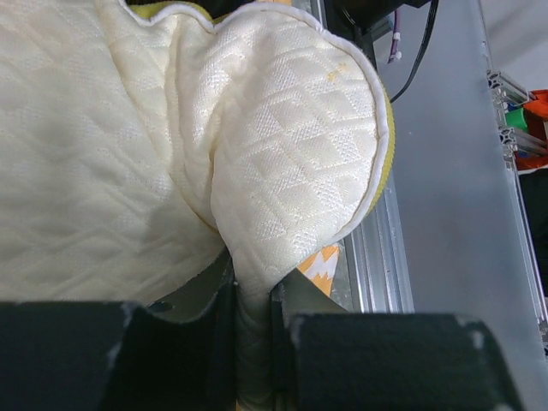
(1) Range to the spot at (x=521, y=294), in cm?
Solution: Estimated at 59.8 cm.
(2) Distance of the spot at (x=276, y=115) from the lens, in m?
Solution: Around 0.113 m.
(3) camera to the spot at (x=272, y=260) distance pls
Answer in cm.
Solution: Roughly 9.9 cm.
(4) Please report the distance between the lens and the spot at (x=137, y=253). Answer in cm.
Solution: Around 13.3 cm.
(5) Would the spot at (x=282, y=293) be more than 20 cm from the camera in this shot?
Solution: no
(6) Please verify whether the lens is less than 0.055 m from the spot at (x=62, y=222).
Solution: no
